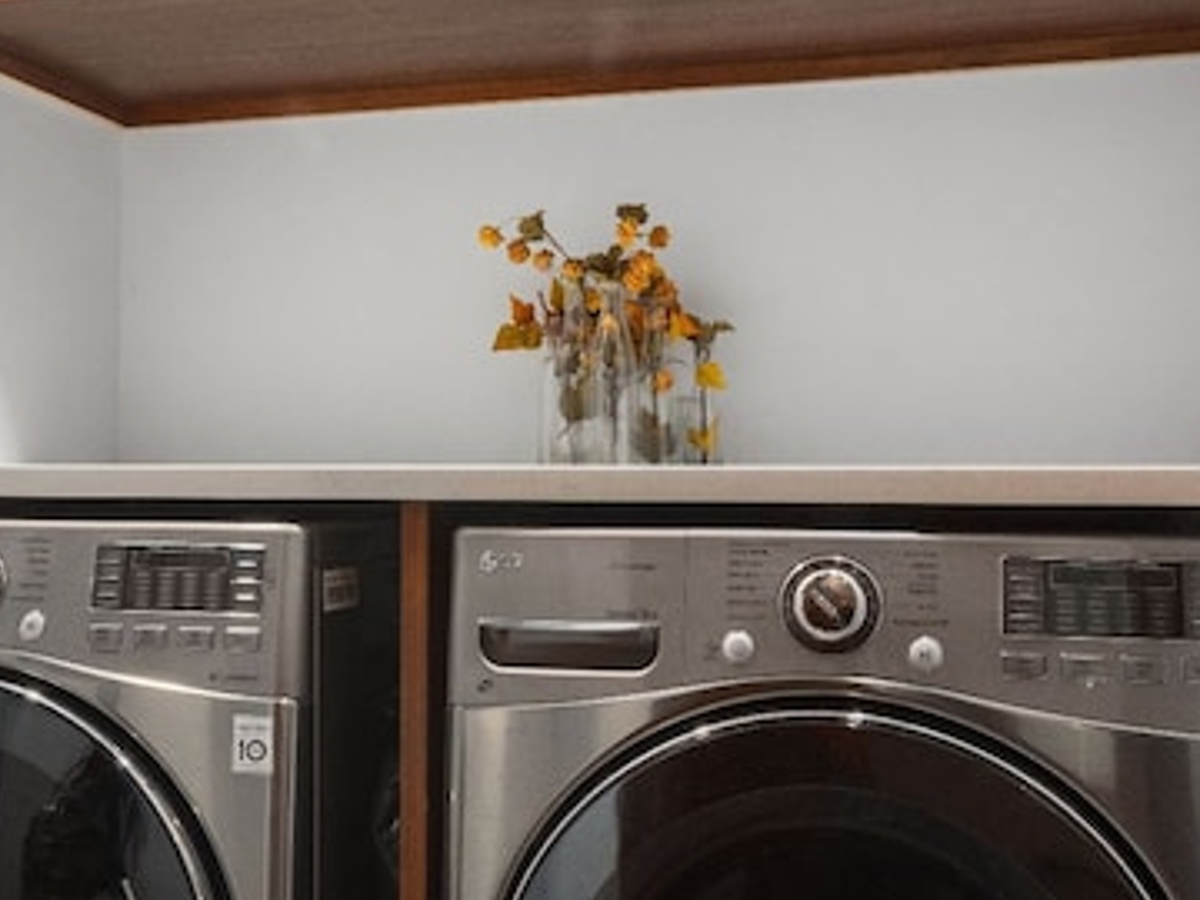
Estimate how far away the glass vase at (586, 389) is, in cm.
205.3
